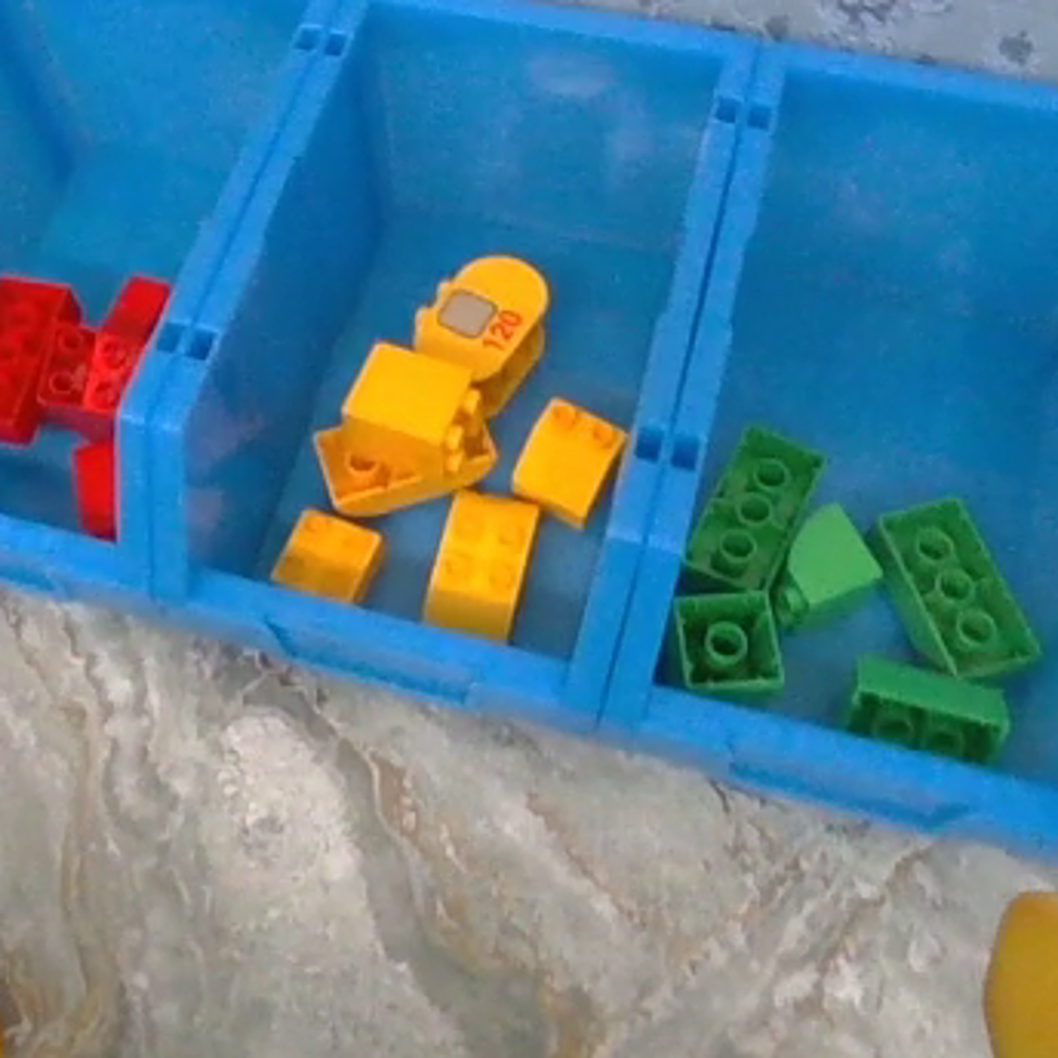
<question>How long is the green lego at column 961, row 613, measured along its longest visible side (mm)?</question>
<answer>Around 64 mm.</answer>
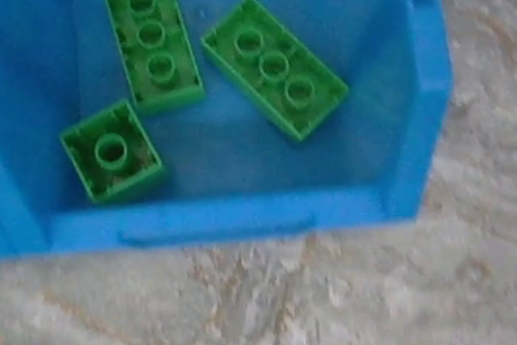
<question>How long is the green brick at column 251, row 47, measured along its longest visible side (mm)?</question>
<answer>Around 64 mm.</answer>
